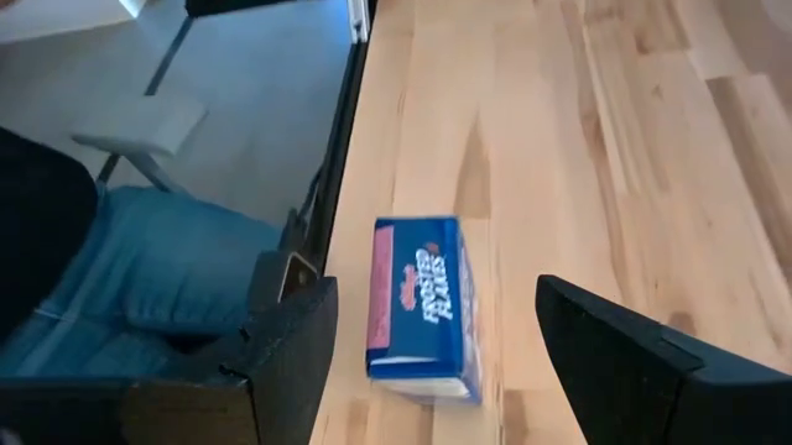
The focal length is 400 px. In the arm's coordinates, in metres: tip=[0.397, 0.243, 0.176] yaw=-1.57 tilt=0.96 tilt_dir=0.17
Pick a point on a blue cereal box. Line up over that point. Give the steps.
Blue cereal box: pixel (421, 308)
Spot straight below the gripper: (467, 352)
Error right in the image ≈ -0.017 m
Error up in the image ≈ 0.016 m
Image right, in the arm's axes = (cos(yaw), sin(yaw)) = (cos(-1.57), sin(-1.57)) = (0.001, -1.000)
Image up, in the arm's axes = (-sin(yaw), cos(yaw)) = (1.000, 0.001)
Move = error right × image right + error up × image up = -0.017 × (0.001, -1.000) + 0.016 × (1.000, 0.001) = (0.016, 0.017) m
New position = tip + move = (0.397, 0.243) + (0.016, 0.017) = (0.413, 0.260) m
Distance to move = √(0.016² + 0.017²) = 0.023 m
Lined up before the move (within 0.02 m)? 0.023 ≥ 0.02, so no
